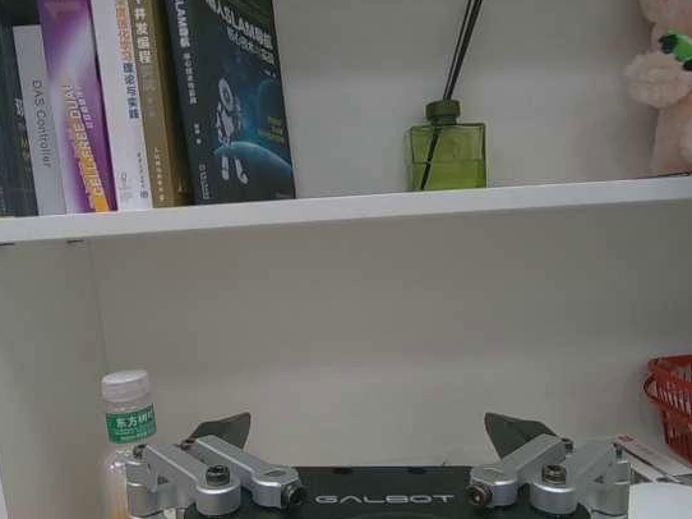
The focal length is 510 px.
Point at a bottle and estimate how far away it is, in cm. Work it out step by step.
Pixel: (444, 150)
Edges: (406, 146), (483, 142)
Apparent size = sqrt((483 - 406)^2 + (146 - 142)^2) = 77 px
Real size ≈ 9.3 cm
Depth = focal length * real size / apparent size = 510 * 9.3 / 77 = 61.6 cm
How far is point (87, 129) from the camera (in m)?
0.44
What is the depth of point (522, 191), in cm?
35.3
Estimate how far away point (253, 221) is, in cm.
28.9
